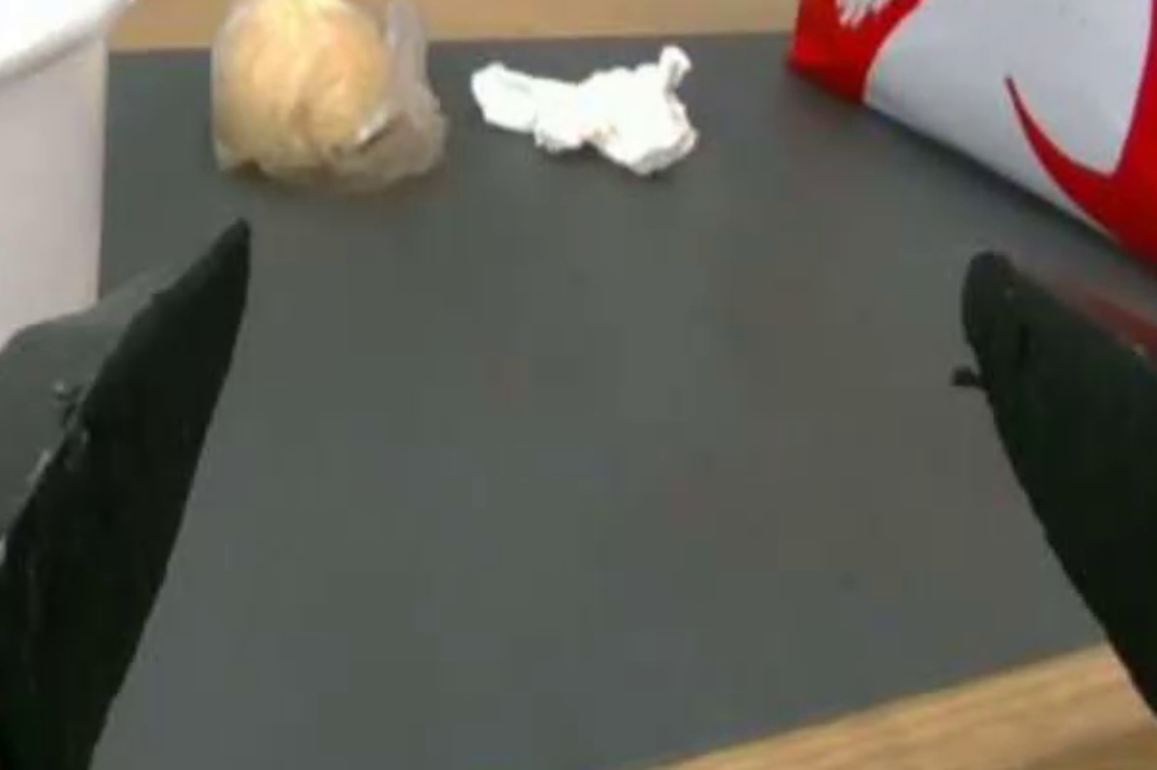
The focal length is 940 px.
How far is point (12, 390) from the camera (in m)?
0.090
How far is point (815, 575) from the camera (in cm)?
24.5
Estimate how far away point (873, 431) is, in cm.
29.3
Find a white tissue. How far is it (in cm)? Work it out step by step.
Position in the image: (625, 112)
Edge pixels: (500, 127), (682, 107)
Size in the image = sqrt((682 - 500)^2 + (127 - 107)^2) = 183 px
Physical size ≈ 8.6 cm
Distance from the camera = focal length * physical size / size in the image = 940 * 8.6 / 183 = 44.2 cm
